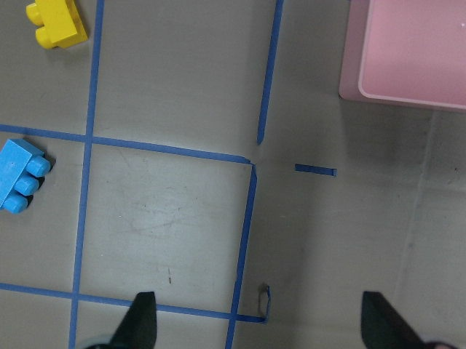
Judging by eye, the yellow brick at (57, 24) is 17.0 inches from the camera.
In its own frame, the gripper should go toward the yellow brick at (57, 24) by 9.5 inches to the left and 8.7 inches up.
